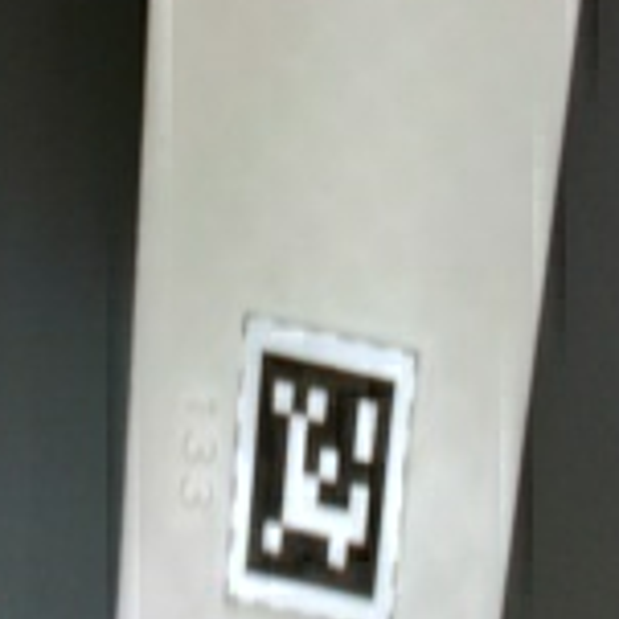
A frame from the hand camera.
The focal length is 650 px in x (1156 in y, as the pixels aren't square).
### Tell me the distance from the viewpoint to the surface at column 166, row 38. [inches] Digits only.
3.4

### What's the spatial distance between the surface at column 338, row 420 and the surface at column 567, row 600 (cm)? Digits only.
6.8

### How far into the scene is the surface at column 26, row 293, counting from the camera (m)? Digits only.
0.121

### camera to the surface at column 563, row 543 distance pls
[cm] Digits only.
13.2

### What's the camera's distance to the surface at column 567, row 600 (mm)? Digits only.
134

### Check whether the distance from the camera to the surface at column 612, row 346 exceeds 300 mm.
no

